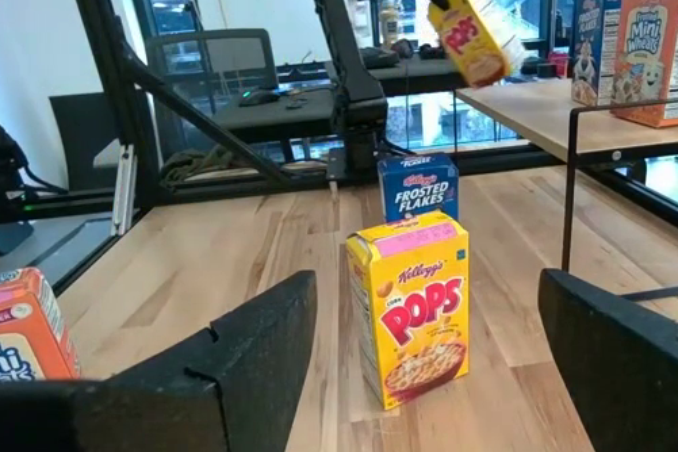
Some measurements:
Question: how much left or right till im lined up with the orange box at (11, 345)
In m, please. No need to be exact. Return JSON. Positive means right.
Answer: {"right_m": -0.24}

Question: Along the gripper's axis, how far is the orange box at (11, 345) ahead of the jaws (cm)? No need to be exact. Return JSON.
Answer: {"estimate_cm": 12}

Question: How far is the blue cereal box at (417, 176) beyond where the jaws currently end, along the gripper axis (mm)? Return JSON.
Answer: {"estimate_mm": 313}

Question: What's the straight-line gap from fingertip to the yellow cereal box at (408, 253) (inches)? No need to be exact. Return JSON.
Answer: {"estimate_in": 6}

